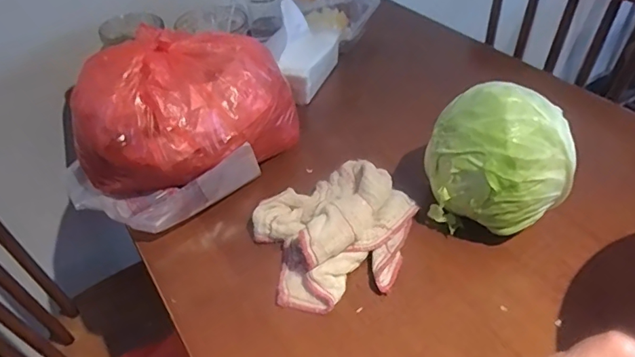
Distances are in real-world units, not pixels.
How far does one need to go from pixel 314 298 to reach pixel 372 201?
0.367 feet

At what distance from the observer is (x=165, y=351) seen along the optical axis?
2.070ft

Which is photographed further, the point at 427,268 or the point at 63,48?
the point at 63,48

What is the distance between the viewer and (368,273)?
1.413 ft

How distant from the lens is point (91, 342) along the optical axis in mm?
758

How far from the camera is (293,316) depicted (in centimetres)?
40.6

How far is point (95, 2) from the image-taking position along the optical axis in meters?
0.563

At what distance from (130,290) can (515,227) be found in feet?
2.115

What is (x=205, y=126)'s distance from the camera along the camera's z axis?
1.507ft

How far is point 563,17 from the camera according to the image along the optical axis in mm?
765

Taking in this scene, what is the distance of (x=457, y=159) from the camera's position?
0.425m

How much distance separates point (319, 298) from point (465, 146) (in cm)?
18.7

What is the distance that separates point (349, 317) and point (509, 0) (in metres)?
0.672

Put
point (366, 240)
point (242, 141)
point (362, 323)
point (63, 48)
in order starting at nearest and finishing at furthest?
point (362, 323), point (366, 240), point (242, 141), point (63, 48)

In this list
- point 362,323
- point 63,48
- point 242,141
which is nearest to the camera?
point 362,323

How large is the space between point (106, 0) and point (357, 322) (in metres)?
0.476

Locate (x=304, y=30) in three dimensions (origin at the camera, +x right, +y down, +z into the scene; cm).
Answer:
(-1.8, -21.1, 66.8)

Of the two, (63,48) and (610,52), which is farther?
(610,52)

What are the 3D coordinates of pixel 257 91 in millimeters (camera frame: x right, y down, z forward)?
(-63, -91, 490)

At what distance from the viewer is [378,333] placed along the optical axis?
39.1cm

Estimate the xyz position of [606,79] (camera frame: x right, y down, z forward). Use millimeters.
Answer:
(462, -159, 750)

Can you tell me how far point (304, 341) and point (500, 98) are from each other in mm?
269

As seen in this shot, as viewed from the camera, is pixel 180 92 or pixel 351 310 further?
pixel 180 92
